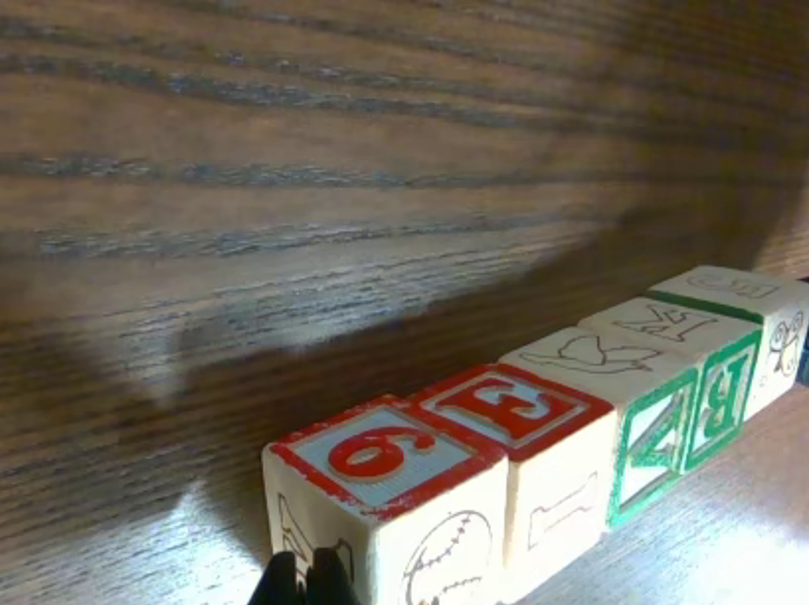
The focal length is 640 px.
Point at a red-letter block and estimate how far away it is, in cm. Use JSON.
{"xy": [384, 491], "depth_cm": 9.4}
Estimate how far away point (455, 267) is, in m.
0.126
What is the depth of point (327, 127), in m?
0.100
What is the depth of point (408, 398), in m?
0.120
